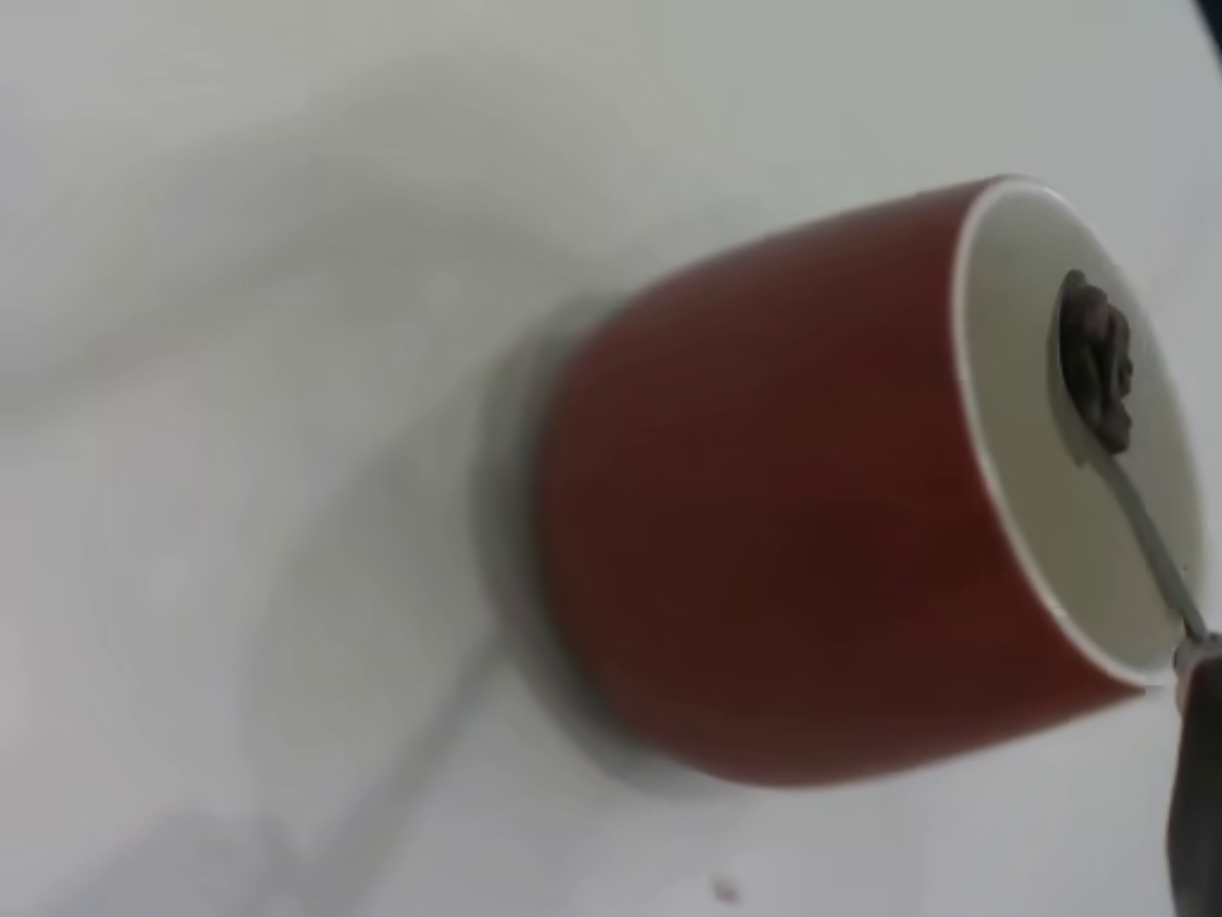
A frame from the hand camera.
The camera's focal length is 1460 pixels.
1. Planning a pinch grasp on the red cup: how wide is it?
3.4 inches
2. Determine the length of the red cup.
4.8 inches
3. What distance is the red cup from the camera at?
8.2 inches
